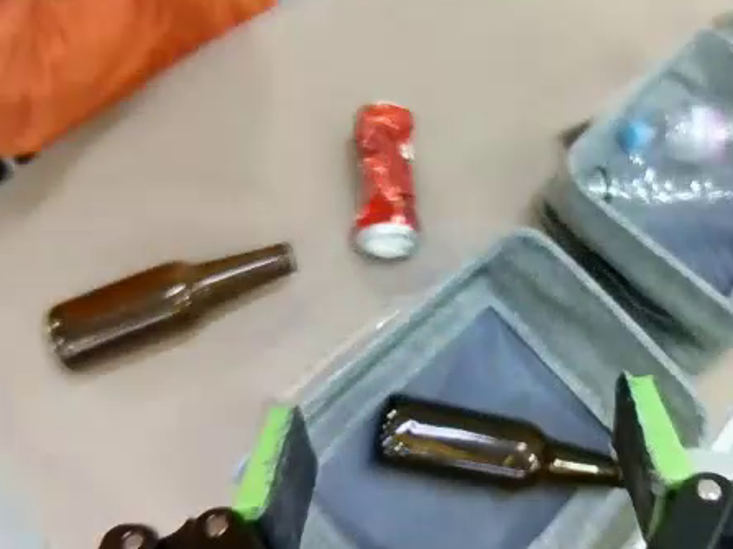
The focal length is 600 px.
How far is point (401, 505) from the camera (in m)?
0.410
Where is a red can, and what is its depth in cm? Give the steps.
Location: (383, 178)
Edges: (386, 102), (386, 260)
Apparent span = 260 - 102 = 158 px
Physical span: about 13.4 cm
Distance from the camera = focal length * physical span / apparent span = 600 * 13.4 / 158 = 50.9 cm
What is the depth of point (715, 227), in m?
0.553
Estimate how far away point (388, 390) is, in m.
0.441
